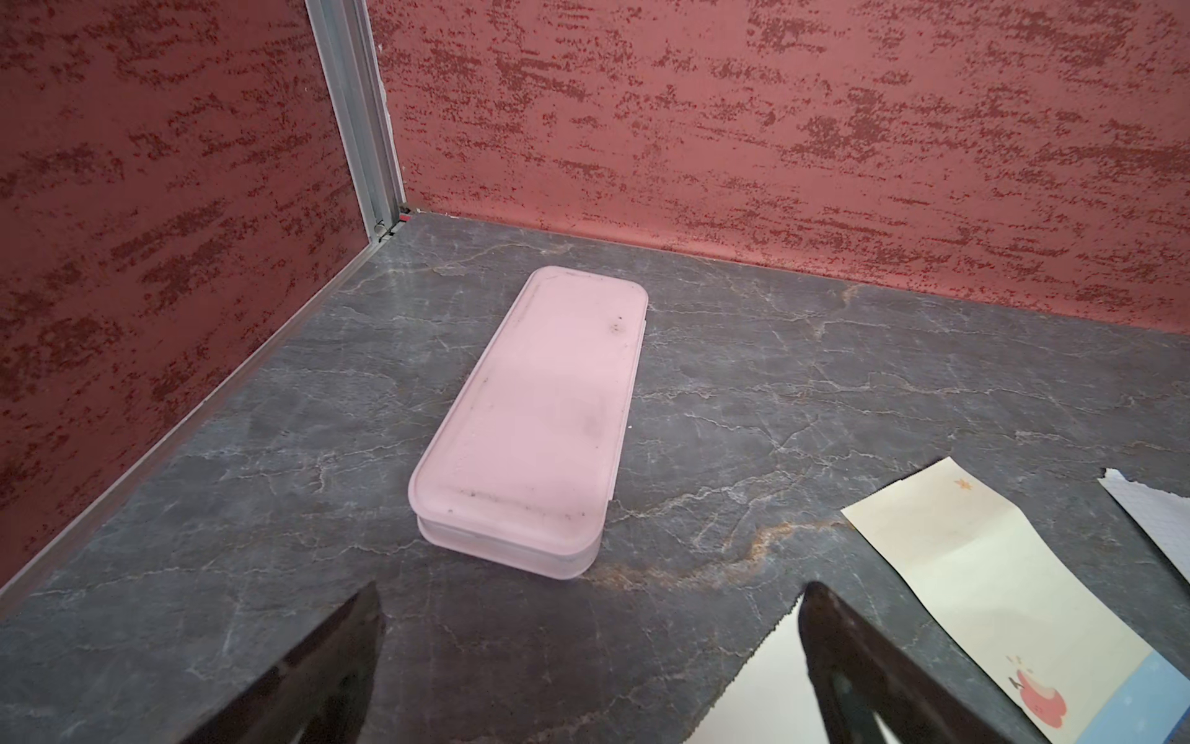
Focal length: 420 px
the pink case located at (514, 476) - width (cm):
8.9
the pink case located at (514, 476) depth estimate (cm):
19.0
